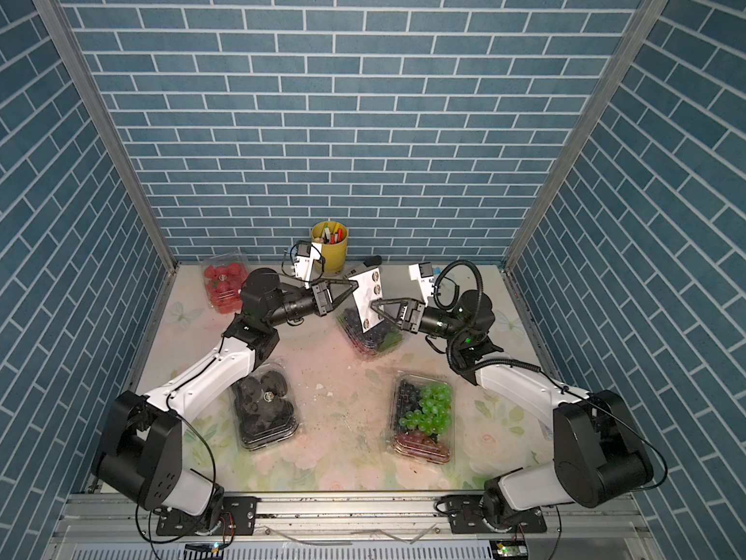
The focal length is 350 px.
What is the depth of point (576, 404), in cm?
47.6
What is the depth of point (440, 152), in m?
0.96
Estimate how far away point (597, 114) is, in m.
0.86
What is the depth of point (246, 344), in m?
0.60
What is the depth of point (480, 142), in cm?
94.8
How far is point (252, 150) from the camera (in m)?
0.96
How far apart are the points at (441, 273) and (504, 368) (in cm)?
21.6
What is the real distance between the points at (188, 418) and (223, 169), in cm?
74.8
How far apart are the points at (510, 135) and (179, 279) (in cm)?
108.0
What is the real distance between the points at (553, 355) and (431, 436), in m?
0.51
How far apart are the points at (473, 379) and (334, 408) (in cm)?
38.4
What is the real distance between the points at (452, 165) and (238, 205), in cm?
63.9
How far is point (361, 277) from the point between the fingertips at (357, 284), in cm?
1.8
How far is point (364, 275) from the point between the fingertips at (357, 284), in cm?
2.6
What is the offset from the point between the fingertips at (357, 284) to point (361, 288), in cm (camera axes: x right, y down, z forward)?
1.0, 0.7, 2.3
